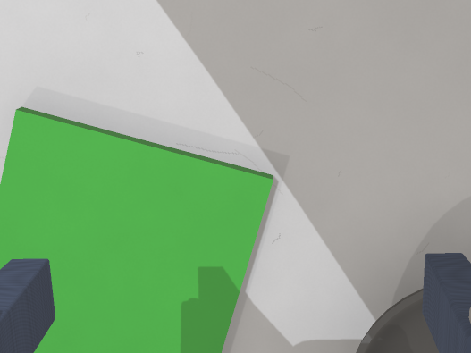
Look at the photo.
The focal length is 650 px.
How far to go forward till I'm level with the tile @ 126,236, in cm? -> approximately 10 cm
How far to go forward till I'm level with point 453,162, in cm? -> approximately 11 cm
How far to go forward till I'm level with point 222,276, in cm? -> approximately 10 cm
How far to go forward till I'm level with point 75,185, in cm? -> approximately 10 cm
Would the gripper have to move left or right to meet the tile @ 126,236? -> left
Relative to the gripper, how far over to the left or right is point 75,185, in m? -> left 0.07 m
